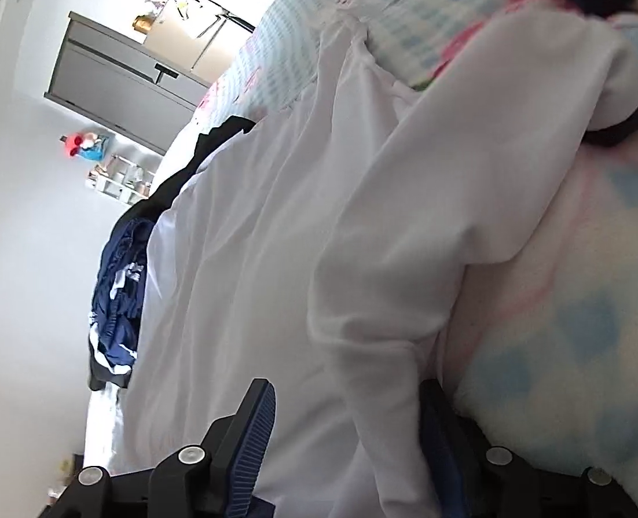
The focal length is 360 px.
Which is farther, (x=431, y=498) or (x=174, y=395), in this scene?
(x=174, y=395)

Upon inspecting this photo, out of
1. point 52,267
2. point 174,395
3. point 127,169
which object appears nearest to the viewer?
point 174,395

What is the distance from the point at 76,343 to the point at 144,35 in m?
2.007

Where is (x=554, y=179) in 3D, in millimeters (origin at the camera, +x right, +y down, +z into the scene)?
(69, -26, 87)

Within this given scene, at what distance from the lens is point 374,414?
8.9 cm

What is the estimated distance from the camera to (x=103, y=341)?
19.34 inches

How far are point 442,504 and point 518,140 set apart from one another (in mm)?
108

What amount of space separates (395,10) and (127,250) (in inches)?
18.95

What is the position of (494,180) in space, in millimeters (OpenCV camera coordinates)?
(51, -24, 95)

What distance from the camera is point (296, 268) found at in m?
0.185

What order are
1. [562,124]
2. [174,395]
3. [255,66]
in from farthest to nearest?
[255,66] > [174,395] > [562,124]

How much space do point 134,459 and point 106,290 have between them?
0.327m

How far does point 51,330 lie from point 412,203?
2.445 m

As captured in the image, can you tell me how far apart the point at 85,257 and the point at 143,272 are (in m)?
2.123

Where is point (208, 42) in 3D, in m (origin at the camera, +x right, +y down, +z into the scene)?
(-0.660, -1.291, 1.758)

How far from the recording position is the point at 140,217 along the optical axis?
1.680 feet

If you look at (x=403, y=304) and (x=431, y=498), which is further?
(x=403, y=304)

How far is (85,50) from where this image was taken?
199.1cm

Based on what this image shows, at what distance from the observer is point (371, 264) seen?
103mm

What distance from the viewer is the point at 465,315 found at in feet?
0.323

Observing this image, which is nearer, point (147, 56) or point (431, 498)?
point (431, 498)

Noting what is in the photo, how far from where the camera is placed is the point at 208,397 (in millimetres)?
201

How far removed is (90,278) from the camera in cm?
208.2
